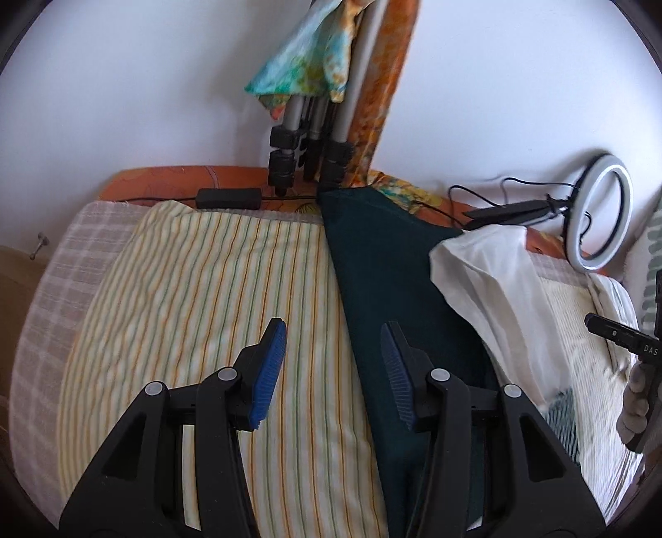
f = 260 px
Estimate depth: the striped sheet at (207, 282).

15.8 cm

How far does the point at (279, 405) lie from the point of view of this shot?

12.4 cm

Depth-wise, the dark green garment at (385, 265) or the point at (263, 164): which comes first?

the dark green garment at (385, 265)

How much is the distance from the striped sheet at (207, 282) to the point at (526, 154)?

38.1 cm

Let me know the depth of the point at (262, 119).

22.4 cm

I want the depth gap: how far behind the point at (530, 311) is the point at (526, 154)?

4.8 cm

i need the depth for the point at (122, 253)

15.8 cm

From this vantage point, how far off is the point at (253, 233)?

18.8 cm

